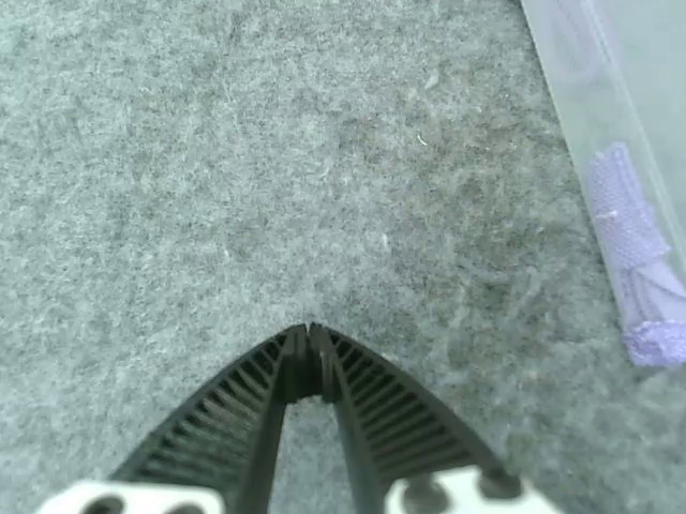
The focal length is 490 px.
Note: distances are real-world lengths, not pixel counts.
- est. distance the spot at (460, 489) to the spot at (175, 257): 11.3 cm
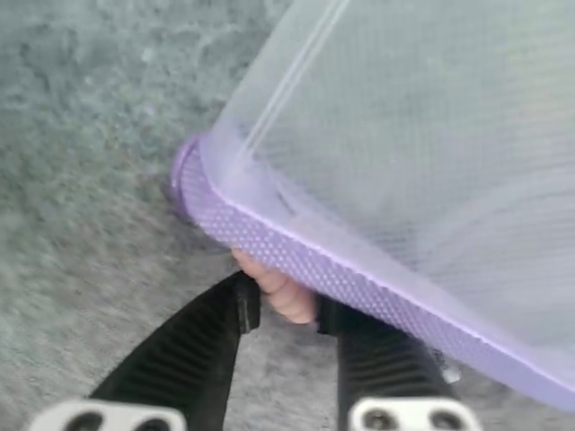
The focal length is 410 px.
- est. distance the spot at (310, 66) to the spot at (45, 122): 7.3 cm
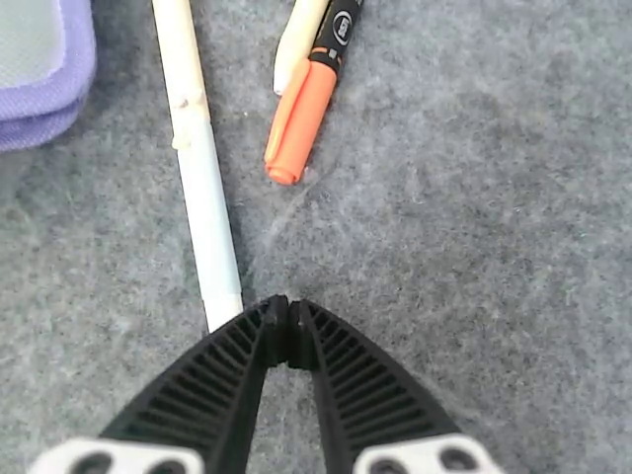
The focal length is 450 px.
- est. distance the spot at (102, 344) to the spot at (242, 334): 5.5 cm
